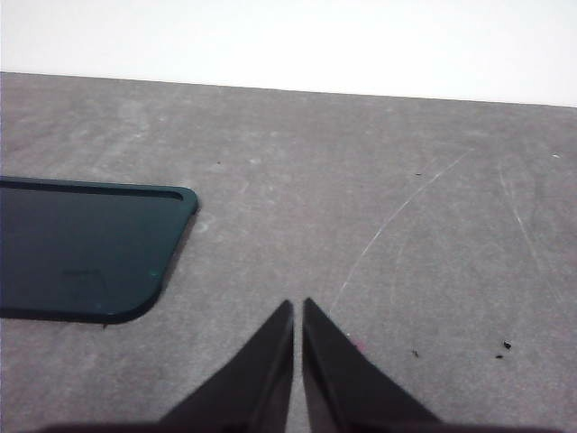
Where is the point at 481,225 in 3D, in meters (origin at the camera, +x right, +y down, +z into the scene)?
(0.172, 0.009, 0.377)

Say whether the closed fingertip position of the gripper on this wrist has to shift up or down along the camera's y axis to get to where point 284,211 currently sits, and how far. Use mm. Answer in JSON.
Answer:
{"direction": "up", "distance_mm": 33}

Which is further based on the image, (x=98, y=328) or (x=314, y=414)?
(x=98, y=328)

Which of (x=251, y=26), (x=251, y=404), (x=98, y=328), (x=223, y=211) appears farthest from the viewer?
(x=251, y=26)

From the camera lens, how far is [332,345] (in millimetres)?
92

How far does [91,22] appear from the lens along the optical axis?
2.059 ft

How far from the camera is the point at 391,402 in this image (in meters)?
0.07

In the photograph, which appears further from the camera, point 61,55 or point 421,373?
point 61,55

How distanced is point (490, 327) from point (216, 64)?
55.7cm

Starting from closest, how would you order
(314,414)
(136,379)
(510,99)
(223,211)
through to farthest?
(314,414)
(136,379)
(223,211)
(510,99)

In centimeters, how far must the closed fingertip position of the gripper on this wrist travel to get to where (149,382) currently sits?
14.8

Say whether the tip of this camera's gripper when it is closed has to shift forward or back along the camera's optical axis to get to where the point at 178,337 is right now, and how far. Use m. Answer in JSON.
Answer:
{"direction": "forward", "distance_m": 0.130}

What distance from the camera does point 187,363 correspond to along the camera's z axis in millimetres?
239

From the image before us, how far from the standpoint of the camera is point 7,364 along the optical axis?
23.1 centimetres

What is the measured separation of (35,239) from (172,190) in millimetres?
117

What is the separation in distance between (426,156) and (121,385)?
0.41 meters

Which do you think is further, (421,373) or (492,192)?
(492,192)

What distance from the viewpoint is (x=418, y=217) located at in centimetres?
38.2

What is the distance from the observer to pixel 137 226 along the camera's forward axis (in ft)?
1.12

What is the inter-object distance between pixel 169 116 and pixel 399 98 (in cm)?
37.2

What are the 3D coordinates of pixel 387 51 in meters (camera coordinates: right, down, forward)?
(0.142, -0.254, 0.634)

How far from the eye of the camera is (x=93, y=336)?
251 millimetres

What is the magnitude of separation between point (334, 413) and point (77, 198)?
368 millimetres

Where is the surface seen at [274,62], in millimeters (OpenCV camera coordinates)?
(-34, -243, 649)

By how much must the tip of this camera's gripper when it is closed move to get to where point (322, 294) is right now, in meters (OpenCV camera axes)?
(0.018, 0.027, 0.168)

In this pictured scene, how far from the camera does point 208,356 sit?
0.24 metres

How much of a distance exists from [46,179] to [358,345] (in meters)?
0.34
